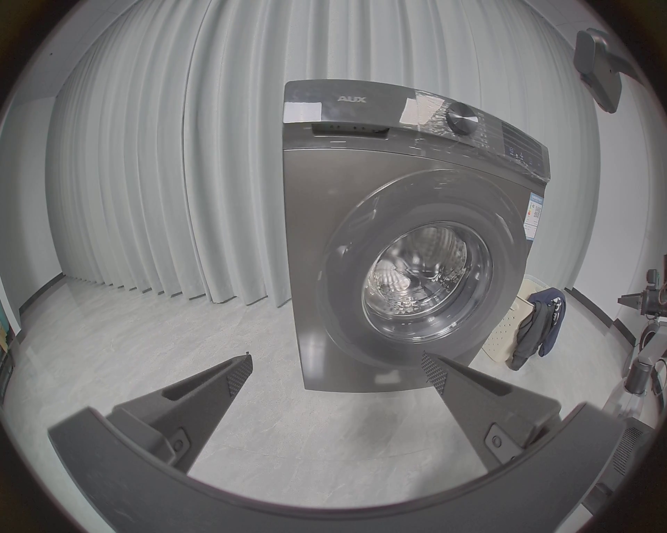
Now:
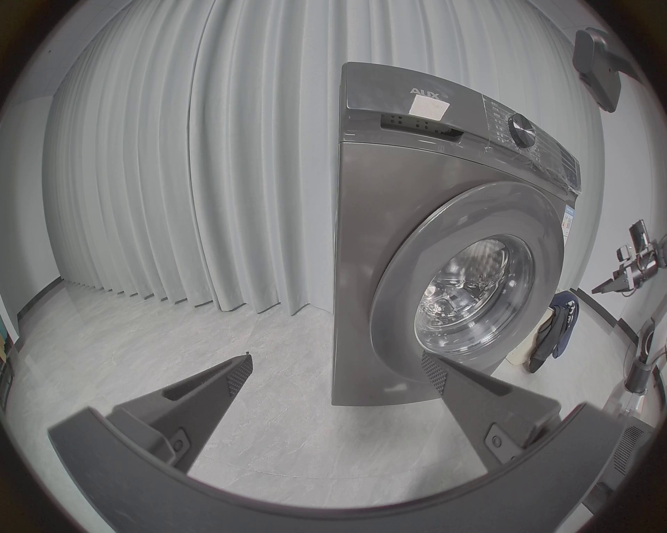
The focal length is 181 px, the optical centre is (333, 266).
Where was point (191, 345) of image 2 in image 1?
[184, 334]
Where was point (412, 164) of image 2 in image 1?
[343, 164]
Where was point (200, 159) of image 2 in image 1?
[194, 162]
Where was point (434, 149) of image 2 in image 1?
[365, 147]
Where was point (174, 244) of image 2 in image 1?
[170, 240]
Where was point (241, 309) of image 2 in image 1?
[231, 301]
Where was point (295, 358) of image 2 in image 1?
[277, 346]
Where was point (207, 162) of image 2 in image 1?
[199, 165]
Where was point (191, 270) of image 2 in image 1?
[186, 264]
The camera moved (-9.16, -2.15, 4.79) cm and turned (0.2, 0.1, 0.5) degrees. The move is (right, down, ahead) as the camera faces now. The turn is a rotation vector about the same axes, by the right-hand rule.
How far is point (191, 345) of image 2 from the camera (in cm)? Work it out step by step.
Same point in image 1: (184, 334)
Lens distortion: too large to triangulate
Estimated depth ~ 68.9 cm
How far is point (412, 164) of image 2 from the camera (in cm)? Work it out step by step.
Same point in image 1: (343, 164)
Lens distortion: too large to triangulate
Estimated depth ~ 21.1 cm
